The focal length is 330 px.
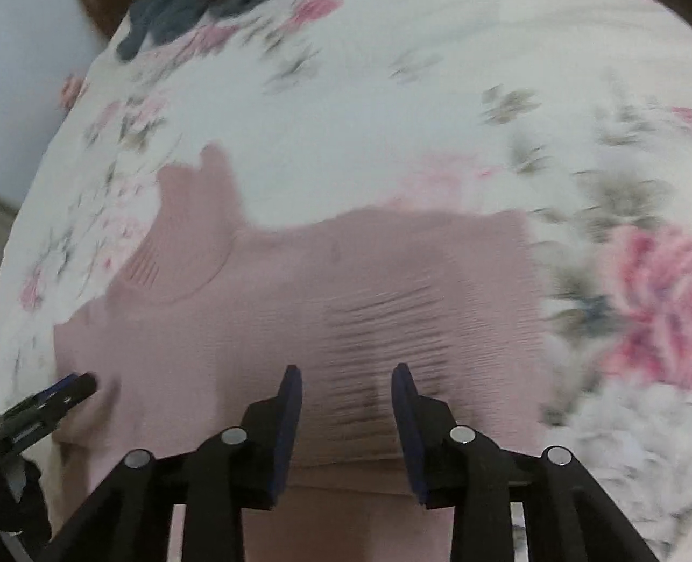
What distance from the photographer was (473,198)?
0.189 meters

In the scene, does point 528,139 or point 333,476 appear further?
point 528,139

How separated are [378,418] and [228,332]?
0.119 metres

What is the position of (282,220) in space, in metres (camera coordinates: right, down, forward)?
(-0.047, -0.045, 0.239)

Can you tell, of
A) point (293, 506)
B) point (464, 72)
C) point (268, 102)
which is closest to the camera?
point (293, 506)

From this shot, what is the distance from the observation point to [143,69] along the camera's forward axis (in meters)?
0.554

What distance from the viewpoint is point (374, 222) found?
0.202 m

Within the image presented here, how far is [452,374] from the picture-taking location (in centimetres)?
15.6

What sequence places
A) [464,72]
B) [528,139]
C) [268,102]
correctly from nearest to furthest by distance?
[528,139] → [464,72] → [268,102]

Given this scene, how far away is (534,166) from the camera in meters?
0.178

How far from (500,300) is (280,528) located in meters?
0.182

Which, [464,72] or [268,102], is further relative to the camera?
[268,102]

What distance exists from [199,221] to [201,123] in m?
0.171

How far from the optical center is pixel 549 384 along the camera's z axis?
0.438 feet

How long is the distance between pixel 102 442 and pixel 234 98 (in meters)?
0.418

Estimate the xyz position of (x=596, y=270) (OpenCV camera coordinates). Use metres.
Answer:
(0.136, -0.006, 0.142)

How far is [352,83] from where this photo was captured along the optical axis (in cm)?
27.3

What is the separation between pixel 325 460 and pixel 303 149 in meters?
0.234

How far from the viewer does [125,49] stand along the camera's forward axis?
2.193 feet

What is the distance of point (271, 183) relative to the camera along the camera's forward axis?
261 millimetres

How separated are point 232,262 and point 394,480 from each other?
18.6 cm

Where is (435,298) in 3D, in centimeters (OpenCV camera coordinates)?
(4.8, 0.9, 17.5)
